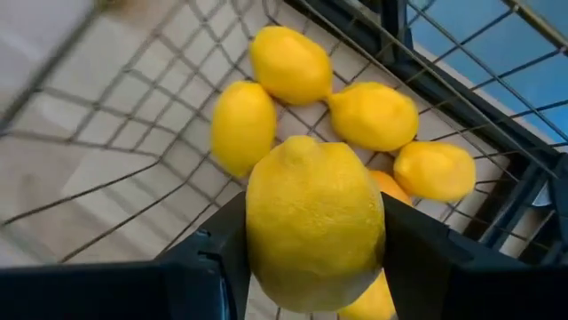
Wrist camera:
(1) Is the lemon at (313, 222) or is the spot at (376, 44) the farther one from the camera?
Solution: The spot at (376, 44).
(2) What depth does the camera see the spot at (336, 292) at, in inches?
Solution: 3in.
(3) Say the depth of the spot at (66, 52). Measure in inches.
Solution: 9in.
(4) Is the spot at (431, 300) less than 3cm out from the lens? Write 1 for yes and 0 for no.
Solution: 0
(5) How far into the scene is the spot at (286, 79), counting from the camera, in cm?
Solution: 21cm.
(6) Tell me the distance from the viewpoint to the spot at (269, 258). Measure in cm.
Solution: 8cm.
